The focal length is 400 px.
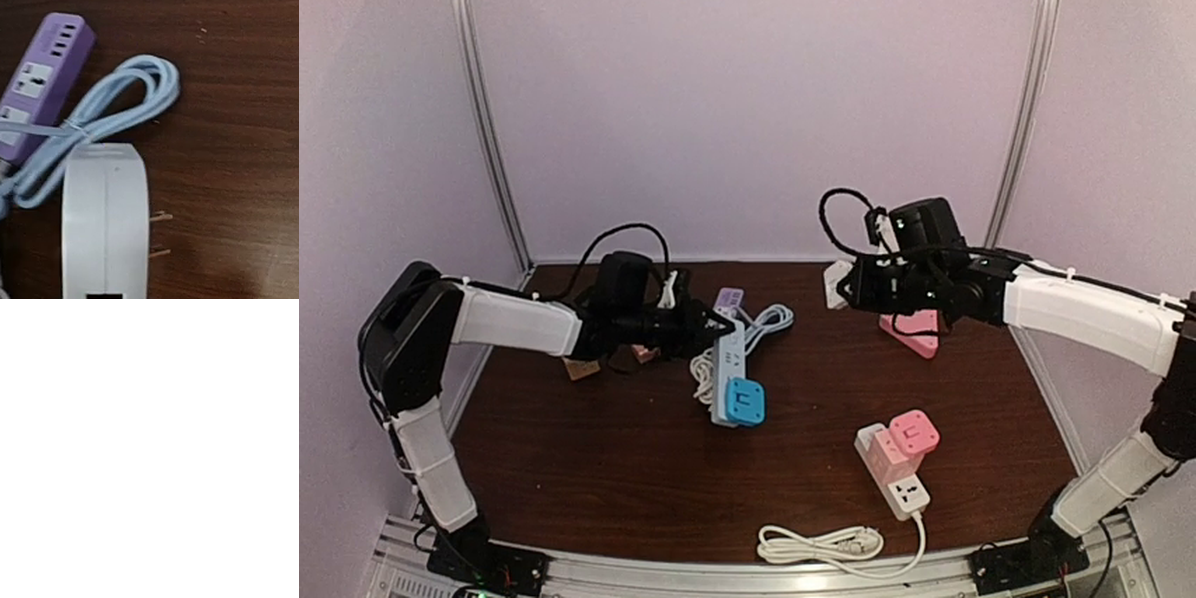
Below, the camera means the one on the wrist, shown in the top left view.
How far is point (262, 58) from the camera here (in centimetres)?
34.2

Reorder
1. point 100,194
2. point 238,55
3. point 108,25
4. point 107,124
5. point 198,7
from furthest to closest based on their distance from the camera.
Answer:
point 108,25, point 198,7, point 238,55, point 107,124, point 100,194

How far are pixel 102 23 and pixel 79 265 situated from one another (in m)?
0.37

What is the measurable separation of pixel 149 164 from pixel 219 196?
2.58 inches

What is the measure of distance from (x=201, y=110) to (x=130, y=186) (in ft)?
0.89

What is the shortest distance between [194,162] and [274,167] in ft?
0.22

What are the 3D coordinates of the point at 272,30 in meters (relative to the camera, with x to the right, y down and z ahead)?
(0.116, -0.107, 0.348)

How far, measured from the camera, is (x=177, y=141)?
1.113 ft

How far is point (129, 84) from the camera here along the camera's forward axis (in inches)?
14.23

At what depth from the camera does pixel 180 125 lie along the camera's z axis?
34.4 centimetres

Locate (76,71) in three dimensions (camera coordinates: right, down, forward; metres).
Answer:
(-0.072, -0.077, 0.386)

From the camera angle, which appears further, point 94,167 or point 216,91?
point 216,91

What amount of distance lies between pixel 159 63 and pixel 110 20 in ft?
0.33

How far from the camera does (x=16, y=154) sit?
1.130 ft

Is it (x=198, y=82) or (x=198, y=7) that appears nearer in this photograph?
(x=198, y=82)

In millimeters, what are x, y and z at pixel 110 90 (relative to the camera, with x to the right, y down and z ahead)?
(-34, -52, 348)

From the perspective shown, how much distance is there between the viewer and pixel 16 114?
359 mm

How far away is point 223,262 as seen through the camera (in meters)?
0.30

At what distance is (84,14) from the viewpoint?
418mm

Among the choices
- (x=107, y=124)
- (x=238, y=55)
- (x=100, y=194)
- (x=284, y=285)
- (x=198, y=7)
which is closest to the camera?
(x=100, y=194)

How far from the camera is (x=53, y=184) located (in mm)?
316

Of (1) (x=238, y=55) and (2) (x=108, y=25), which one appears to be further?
(2) (x=108, y=25)

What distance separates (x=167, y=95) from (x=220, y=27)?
9.0cm
